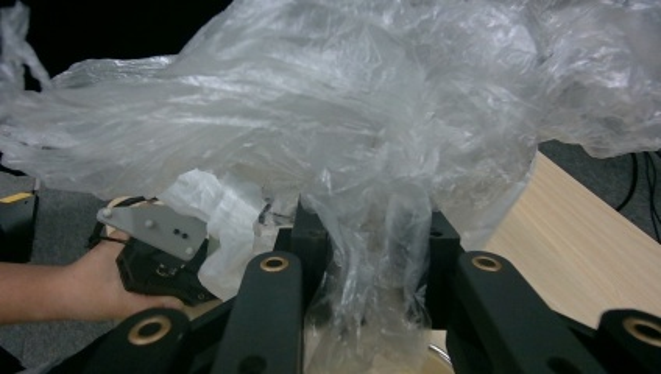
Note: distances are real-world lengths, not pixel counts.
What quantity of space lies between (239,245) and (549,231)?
0.406m

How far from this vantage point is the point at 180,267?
278mm

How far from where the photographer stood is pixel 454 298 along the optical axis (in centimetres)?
7.8

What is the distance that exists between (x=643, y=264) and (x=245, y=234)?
1.521 ft

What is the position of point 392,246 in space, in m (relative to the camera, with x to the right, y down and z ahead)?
(0.016, 0.015, 0.085)

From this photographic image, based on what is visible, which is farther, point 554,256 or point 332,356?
point 554,256

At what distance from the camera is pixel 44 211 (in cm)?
121.8

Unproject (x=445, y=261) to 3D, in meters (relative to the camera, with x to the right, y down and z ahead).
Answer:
(0.028, 0.018, 0.081)

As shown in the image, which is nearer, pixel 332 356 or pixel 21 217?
pixel 332 356

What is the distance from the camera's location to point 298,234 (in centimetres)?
8.2

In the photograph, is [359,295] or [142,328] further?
[359,295]

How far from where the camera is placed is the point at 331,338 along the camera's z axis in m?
0.083

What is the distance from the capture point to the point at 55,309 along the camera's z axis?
0.307m

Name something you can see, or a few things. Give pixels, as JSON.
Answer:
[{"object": "bag film", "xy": [374, 257]}]

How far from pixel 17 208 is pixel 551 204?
1.581m

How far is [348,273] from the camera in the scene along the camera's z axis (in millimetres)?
84

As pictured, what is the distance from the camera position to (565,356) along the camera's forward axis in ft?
0.165
